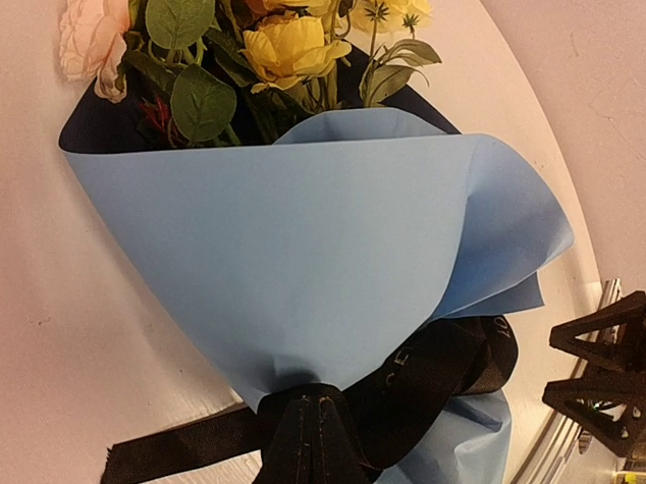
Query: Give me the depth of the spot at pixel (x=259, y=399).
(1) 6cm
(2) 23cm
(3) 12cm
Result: 3
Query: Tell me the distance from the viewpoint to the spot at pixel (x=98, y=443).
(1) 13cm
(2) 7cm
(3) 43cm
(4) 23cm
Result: 1
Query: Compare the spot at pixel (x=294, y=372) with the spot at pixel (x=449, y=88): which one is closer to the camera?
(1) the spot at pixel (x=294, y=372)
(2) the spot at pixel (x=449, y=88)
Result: 1
